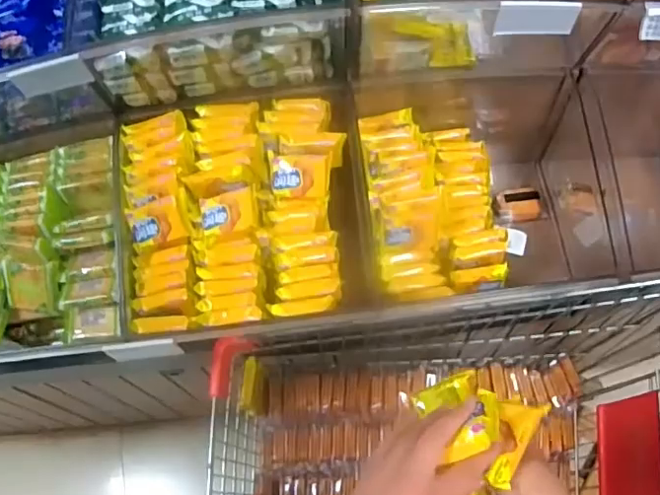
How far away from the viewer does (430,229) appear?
2.444ft

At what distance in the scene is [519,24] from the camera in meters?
0.61

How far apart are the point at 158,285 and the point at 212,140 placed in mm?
186

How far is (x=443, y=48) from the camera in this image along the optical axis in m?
0.73

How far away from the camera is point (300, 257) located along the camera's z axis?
70.7cm

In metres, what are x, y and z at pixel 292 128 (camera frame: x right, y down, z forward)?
(-0.047, -0.146, 0.737)

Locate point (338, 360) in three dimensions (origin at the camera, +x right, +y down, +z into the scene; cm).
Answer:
(1.2, 16.6, 89.1)

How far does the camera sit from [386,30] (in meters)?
0.68

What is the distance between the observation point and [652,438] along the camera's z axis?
69.5cm

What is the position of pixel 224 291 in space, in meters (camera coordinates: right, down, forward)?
(-0.123, 0.050, 0.700)

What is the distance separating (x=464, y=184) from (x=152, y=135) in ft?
1.35

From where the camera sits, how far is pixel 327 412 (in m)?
0.90

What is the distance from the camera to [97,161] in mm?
750

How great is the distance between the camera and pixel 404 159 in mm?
755
